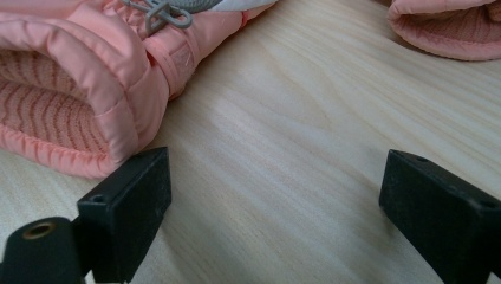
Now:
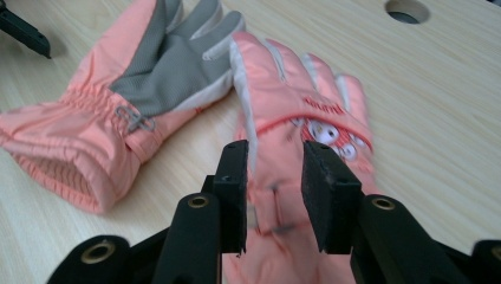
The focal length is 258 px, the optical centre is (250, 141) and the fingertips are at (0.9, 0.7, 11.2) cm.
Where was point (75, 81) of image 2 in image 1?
out of view
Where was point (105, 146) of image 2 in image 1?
[112, 38]
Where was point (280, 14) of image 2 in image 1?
out of view
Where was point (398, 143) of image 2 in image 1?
out of view
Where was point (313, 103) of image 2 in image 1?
out of view
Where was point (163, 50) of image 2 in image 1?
out of view
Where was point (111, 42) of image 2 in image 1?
out of view
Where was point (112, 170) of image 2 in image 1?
[130, 79]
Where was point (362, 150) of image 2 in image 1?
out of view
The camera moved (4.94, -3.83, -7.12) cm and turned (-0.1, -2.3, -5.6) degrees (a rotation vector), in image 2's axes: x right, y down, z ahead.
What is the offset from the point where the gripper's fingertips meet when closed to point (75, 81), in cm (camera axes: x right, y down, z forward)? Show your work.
Same point in image 1: out of view, so can't triangulate
Depth ≈ 17.9 cm
Right of the camera ≈ -12.3 cm
Down from the camera ≈ -4.3 cm
From the fingertips = (right, down, depth) − fingertips = (-12.3, -4.3, 17.9) − (0.9, 0.7, 11.2) = (-13.2, -5.0, 6.7) cm
Between the fingers? no
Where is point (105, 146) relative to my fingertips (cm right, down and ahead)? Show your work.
Same point in image 1: (112, 38)
Lens distortion: small
With the camera's turn undone = (112, 38) rotated by (0.1, 2.3, 5.6) degrees = (135, 27)
Parallax in y = 27 − 146 = -119 px
Pixels from centre = 27 − 141 = -114 px
Depth = (focal length × move down − pixels from centre × move ahead) ÷ parallax = (258 × (-3.83) − (-114) × (-7.12)) ÷ (-119) = (-988.14 − 811.68) ÷ (-119) = -1799.82 ÷ (-119) = 15.1 cm
Right of the camera = (x − centre x) × depth ÷ focal length = (105 − 250) × 15.1 ÷ 258 = -8.5 cm
Down from the camera = (y − centre y) × depth ÷ focal length = (146 − 141) × 15.1 ÷ 258 = 0.3 cm
From the fingertips = (right, down, depth) − fingertips = (-8.5, 0.3, 15.1) − (0.9, 0.7, 11.2) = (-9.4, -0.4, 3.9) cm
Between the fingers? no
